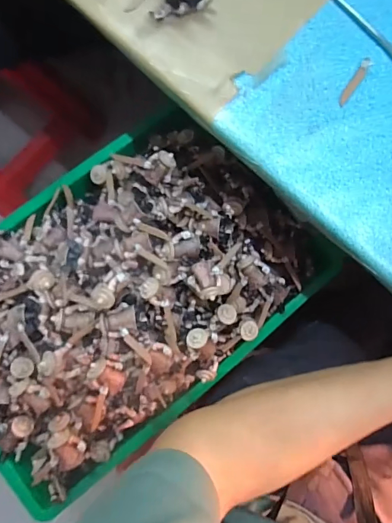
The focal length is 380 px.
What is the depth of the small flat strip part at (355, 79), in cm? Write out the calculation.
Endpoints: (370, 59), (339, 106)
Physical size ≈ 5.9 cm
Apparent size = √((370 - 339)² + (106 - 59)²) = 56 px
Distance = focal length × physical size / apparent size = 380 × 5.9 / 56 = 40.0 cm
